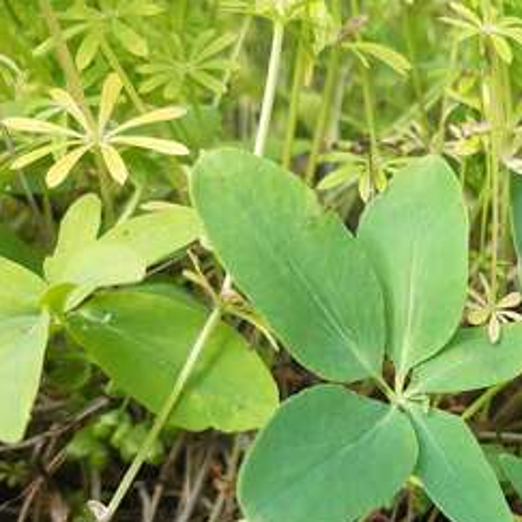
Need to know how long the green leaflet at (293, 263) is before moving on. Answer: 2in
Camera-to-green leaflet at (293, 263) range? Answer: 11in
